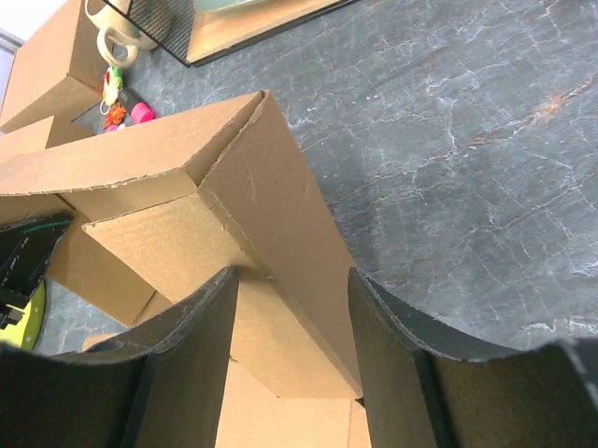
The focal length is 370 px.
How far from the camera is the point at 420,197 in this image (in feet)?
0.888

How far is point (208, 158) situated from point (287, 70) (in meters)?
0.288

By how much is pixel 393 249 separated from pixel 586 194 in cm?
12.1

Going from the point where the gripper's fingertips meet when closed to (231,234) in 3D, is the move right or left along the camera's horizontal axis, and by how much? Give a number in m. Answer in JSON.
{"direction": "left", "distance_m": 0.022}

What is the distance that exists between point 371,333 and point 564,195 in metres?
0.190

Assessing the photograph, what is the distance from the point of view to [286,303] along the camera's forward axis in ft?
0.527

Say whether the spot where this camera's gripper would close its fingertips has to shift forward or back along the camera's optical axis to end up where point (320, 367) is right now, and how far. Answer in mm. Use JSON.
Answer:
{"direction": "forward", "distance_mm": 52}

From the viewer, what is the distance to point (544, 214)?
0.225 metres

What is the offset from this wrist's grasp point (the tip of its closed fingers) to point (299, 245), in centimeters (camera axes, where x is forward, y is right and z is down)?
(2.1, 0.3, -1.1)

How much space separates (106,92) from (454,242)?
560 mm

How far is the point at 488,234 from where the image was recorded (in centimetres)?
23.9

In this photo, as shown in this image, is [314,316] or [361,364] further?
[314,316]

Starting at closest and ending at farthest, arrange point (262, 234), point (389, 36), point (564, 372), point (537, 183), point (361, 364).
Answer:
point (564, 372) → point (361, 364) → point (262, 234) → point (537, 183) → point (389, 36)

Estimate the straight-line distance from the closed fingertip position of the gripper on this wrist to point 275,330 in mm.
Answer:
46

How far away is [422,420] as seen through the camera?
65mm

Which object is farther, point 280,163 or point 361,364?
point 280,163

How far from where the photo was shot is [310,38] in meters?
0.372

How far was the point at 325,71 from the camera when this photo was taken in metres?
0.350

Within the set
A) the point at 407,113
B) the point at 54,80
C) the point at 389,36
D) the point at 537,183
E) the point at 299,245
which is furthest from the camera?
the point at 54,80

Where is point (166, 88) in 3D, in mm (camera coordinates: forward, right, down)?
(501, -180, -189)

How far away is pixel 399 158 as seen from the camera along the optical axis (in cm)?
28.7

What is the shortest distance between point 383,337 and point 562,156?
8.30 inches

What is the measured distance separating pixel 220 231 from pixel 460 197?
0.189m

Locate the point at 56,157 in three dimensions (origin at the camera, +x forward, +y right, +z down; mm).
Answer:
(211, -141, -40)

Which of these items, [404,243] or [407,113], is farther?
[407,113]

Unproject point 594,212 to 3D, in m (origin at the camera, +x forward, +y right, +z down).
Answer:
(0.211, 0.174, -0.007)

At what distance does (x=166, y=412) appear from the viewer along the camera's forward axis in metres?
0.069
